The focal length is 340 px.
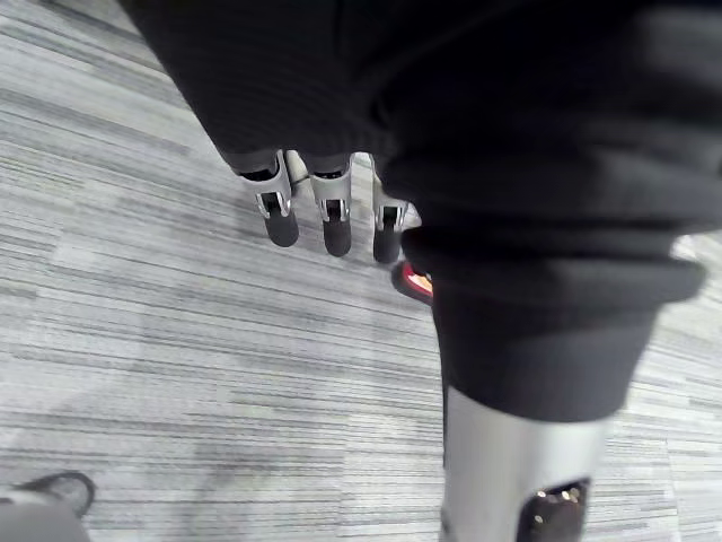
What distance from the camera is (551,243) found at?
0.063 metres

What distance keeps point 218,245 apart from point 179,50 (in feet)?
1.680

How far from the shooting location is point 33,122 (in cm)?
47.5

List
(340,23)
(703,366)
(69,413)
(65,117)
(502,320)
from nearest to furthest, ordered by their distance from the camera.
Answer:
(340,23), (502,320), (69,413), (65,117), (703,366)

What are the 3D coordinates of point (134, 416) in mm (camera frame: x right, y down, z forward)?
(-310, 164, 432)

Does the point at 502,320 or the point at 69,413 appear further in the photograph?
the point at 69,413

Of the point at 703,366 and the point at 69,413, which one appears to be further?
the point at 703,366

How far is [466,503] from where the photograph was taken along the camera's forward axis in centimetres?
10.9

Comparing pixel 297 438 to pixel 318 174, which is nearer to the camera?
pixel 318 174

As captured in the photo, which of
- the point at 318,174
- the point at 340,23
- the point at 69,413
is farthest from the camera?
the point at 69,413

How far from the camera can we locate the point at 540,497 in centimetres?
9.4

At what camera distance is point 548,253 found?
65 millimetres

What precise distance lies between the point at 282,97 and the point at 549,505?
0.409 ft

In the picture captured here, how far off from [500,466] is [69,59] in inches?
30.84

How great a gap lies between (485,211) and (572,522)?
95 millimetres

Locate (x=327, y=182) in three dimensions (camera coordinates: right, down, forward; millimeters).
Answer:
(-22, -47, 152)

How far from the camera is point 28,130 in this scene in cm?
47.0

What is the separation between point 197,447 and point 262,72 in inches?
19.99

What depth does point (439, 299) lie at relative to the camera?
8.4 cm

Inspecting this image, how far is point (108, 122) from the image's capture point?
0.515 meters

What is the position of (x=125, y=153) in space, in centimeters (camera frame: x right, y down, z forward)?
(-38.5, -20.5, 51.3)

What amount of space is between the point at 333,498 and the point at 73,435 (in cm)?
34.2

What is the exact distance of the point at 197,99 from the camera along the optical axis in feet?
0.253
